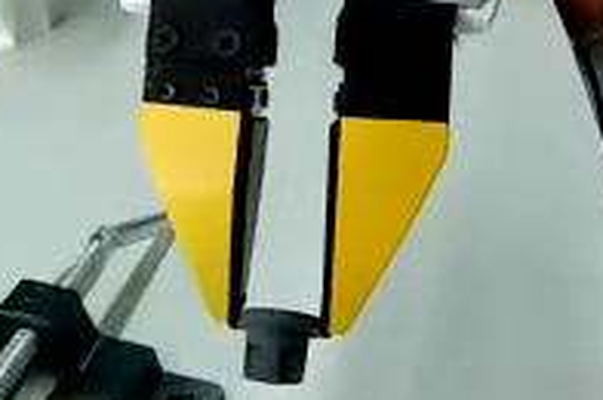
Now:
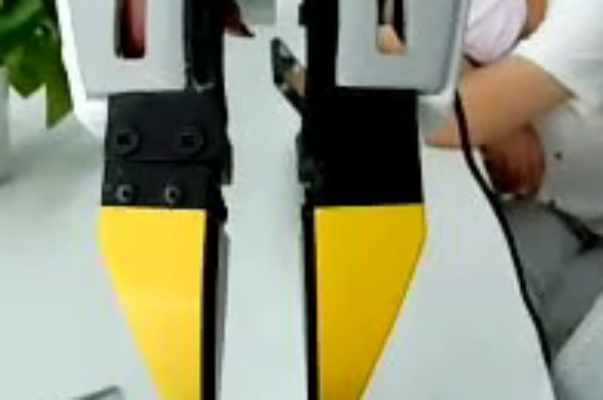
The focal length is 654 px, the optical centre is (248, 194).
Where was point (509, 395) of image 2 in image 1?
[584, 244]
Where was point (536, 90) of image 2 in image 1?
out of view
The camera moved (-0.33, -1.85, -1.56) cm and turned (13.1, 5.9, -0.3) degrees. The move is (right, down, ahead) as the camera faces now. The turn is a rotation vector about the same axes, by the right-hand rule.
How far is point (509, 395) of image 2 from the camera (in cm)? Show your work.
In image 1: (584, 244)
Lens distortion: too large to triangulate
Depth ≈ 33.1 cm
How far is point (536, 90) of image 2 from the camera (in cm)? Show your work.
In image 1: out of view, so can't triangulate
Depth ≈ 72.7 cm
